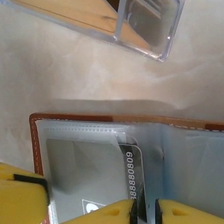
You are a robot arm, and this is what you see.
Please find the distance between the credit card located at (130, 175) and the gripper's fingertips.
1.5 centimetres.
